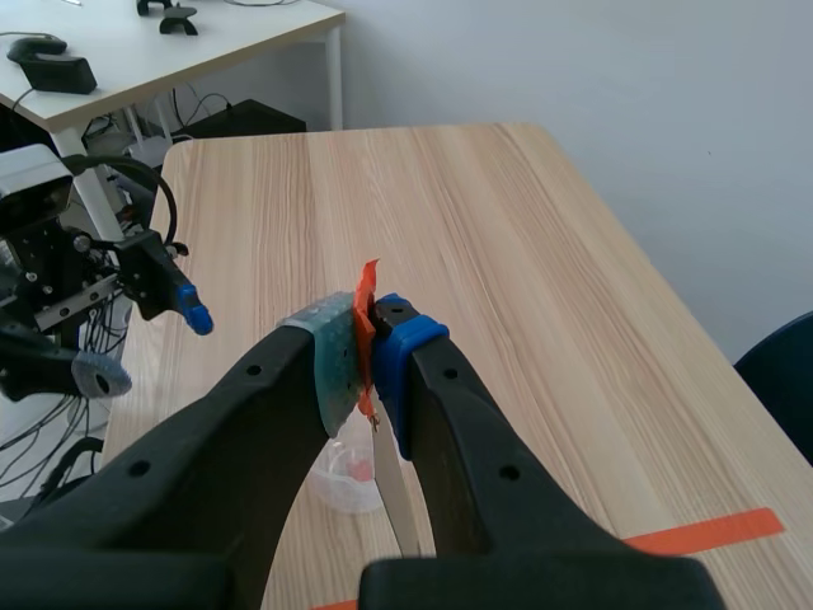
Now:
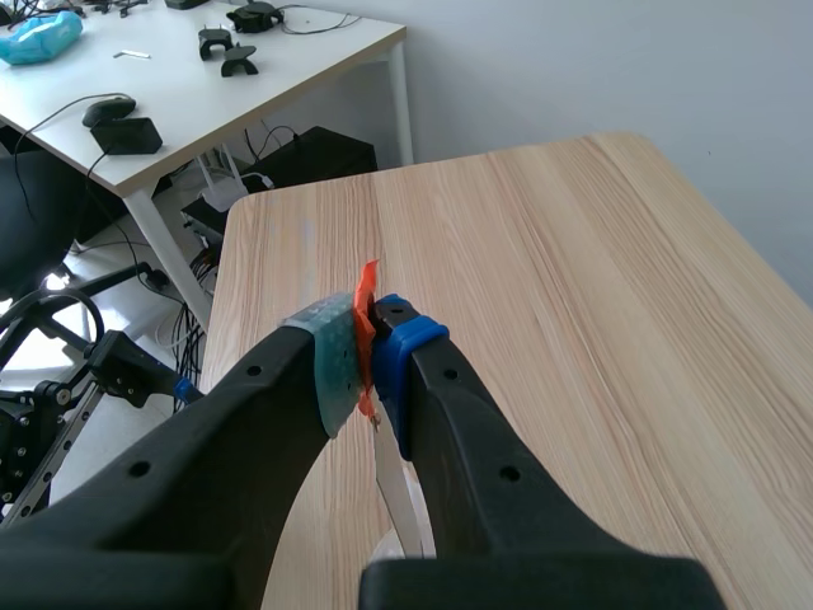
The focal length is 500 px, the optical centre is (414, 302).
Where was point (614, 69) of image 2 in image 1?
[525, 72]
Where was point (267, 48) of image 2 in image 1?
[207, 13]
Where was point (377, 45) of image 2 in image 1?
[317, 25]
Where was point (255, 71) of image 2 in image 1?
[195, 33]
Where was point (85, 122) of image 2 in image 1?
[11, 57]
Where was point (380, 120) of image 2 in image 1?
[314, 99]
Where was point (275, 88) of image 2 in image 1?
[215, 50]
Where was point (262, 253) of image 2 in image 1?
[198, 191]
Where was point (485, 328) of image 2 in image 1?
[399, 263]
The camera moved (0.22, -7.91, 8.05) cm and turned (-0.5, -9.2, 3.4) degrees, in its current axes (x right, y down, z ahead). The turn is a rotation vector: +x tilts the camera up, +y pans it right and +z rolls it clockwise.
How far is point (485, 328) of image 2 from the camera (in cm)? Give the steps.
In image 1: (399, 263)
Lens distortion: small
With the camera's turn undone = (399, 263) rotated by (0.5, 9.2, -3.4) degrees = (477, 257)
Parallax in y = 257 - 328 = -71 px
Pixels from centre = 257 - 302 = -45 px
Depth = (focal length * move down - pixels from centre * move ahead) / parallax = (500 * (-7.91) - (-45) * 8.05) / (-71) = (-3955 - (-362.25)) / (-71) = -3592.75 / (-71) = 50.6 cm
